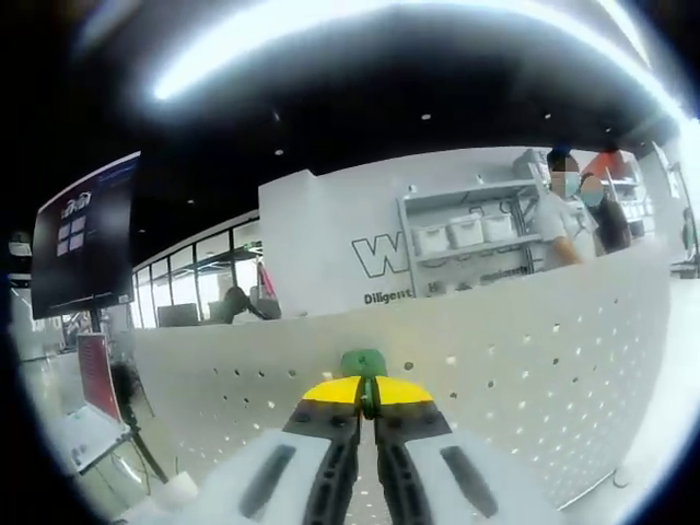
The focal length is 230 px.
How far from the camera would you say the spot at (185, 276) is, in m? Digits only.
Answer: 3.71
How far from the camera would you say the spot at (433, 147) is, in m? Digits only.
Answer: 2.57
How far from the camera would you say the spot at (464, 203) is, in m? Digits only.
Answer: 2.35
How far from the camera would you say the spot at (364, 245) is, in m? Digits only.
Answer: 2.61
How far from the camera would you say the spot at (231, 286) is, in m? Digits only.
Answer: 3.48
How far from the camera would you say the spot at (174, 242) is, in m? Digits only.
Answer: 3.51
Where along the depth axis is the spot at (261, 149), counting from the camera, in m? Digits only.
Answer: 2.17
Kindly provide the distance between the spot at (433, 147) and the spot at (185, 276). Use m. Digits only.
Answer: 5.00
